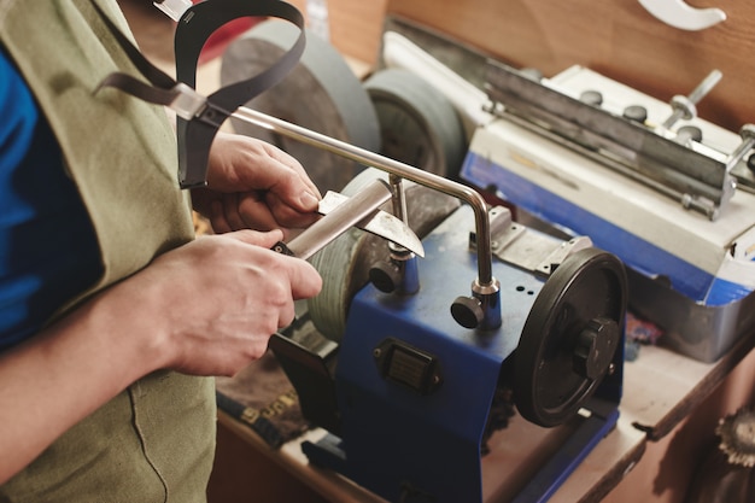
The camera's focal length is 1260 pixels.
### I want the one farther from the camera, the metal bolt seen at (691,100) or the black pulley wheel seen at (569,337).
The metal bolt.

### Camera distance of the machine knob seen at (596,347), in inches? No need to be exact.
44 inches.

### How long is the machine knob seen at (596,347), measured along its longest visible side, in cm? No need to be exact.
6 centimeters.

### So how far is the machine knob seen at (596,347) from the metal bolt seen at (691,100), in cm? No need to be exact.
43 centimeters.

